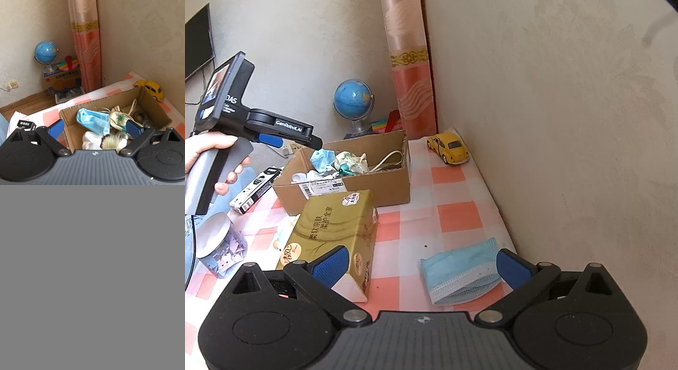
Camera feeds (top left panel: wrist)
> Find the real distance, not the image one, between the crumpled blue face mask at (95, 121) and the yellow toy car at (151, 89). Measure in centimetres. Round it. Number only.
23
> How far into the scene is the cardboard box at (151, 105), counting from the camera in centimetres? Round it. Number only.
25
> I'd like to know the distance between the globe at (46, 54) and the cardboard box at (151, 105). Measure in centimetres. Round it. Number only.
81
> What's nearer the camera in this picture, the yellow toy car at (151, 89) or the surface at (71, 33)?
yellow toy car at (151, 89)
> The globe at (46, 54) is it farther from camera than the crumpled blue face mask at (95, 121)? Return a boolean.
True
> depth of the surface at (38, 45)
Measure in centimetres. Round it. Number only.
73
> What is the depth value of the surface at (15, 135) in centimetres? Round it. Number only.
7
